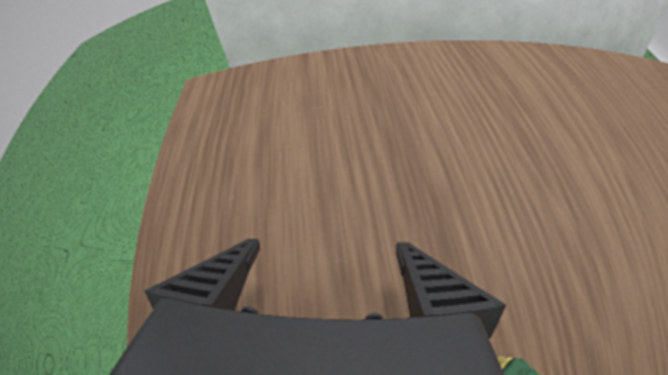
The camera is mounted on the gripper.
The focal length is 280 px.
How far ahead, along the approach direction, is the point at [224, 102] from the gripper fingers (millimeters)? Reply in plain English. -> To be level with the point at [224, 102], the gripper must still advance 134 mm.
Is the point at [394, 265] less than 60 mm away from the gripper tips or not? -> yep
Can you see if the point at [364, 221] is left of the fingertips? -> nope
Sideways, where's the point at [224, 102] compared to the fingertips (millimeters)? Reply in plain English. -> The side offset from the fingertips to the point at [224, 102] works out to 103 mm left.
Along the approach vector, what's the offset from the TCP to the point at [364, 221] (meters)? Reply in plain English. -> Along the gripper's pointing direction, the point at [364, 221] lies ahead of the fingertips by 0.038 m.
